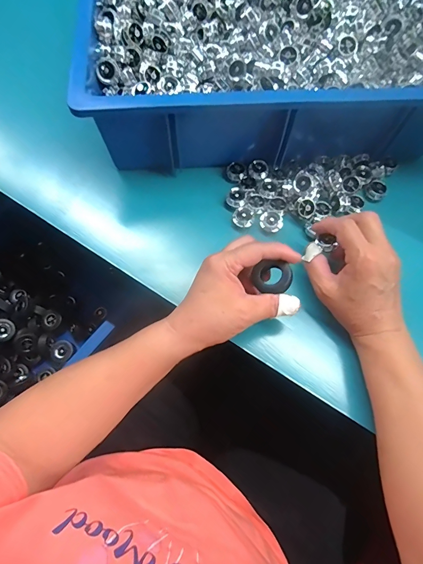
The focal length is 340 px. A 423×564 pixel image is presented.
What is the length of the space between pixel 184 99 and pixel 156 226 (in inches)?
8.12

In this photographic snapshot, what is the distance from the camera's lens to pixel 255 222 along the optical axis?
1.318 feet

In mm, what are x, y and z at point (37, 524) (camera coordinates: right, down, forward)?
(-121, 167, 233)

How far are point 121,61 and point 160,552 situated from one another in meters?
0.476

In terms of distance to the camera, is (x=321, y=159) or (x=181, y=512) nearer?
(x=181, y=512)

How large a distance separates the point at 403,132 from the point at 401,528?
0.395 meters

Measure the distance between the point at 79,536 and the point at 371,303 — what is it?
0.969ft

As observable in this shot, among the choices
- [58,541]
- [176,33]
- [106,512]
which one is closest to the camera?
[58,541]

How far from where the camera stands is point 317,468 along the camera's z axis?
46.3 centimetres

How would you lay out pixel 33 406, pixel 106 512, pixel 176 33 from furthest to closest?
pixel 176 33, pixel 33 406, pixel 106 512

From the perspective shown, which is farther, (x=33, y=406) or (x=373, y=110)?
(x=373, y=110)

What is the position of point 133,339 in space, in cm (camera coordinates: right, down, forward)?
(-7.3, 5.4, 31.5)

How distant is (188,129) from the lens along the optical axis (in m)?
0.361

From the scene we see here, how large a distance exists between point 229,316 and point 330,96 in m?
0.248

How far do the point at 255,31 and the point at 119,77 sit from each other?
0.170 meters

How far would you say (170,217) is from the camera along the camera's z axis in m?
0.485

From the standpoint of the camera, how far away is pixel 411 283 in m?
0.554

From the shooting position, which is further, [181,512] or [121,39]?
[121,39]

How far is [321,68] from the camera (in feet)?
1.197

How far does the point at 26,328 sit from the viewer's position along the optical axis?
57.2 centimetres

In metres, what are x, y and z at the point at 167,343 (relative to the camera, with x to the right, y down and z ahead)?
(-0.040, 0.055, 0.302)

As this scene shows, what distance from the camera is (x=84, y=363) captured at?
0.314 m

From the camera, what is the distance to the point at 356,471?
0.431m
